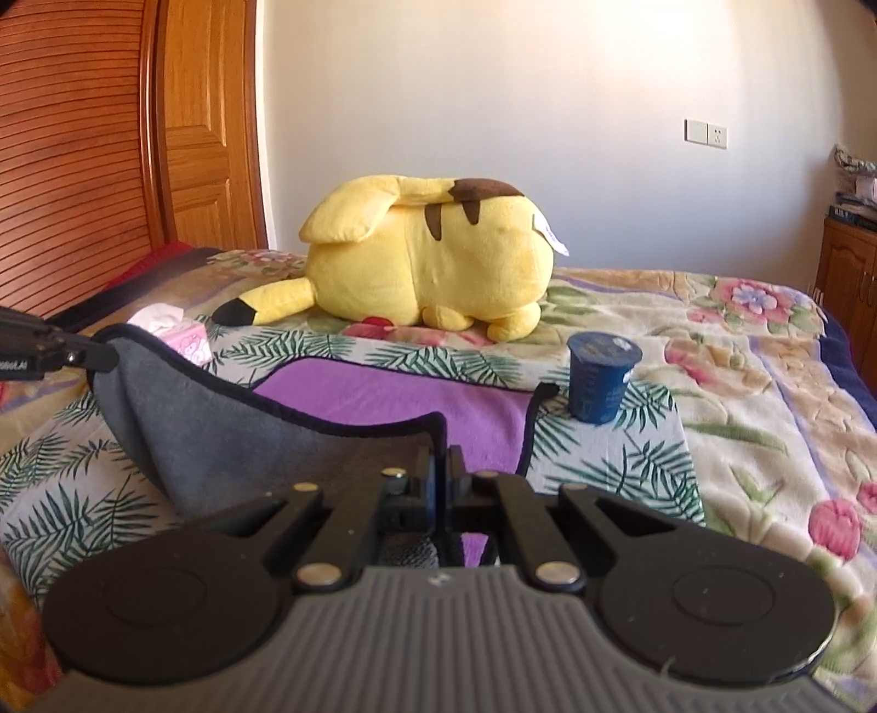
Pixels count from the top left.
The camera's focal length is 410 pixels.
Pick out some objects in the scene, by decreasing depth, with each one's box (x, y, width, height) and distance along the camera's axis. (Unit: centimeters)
1. wooden door: [159, 0, 107, 250]; 139.0 cm
2. white wall socket: [686, 120, 22, 25]; 105.6 cm
3. white wall socket: [708, 125, 20, 24]; 102.7 cm
4. yellow plush toy: [213, 176, 355, 166]; 53.8 cm
5. pink tissue pack: [128, 303, 84, 63]; 41.4 cm
6. blue plastic cup: [567, 332, 76, 93]; 31.1 cm

